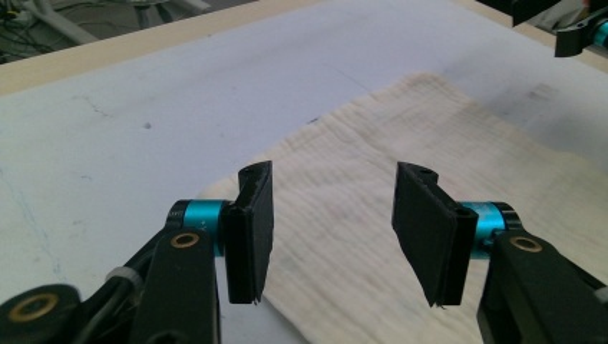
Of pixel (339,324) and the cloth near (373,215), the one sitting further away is the cloth near (373,215).
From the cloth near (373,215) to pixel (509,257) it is 160 millimeters.
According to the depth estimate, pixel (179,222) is 79 millimeters from the camera.
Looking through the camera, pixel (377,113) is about 296 millimeters away.
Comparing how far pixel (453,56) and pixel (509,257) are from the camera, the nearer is pixel (509,257).
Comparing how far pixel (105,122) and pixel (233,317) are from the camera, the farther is pixel (105,122).
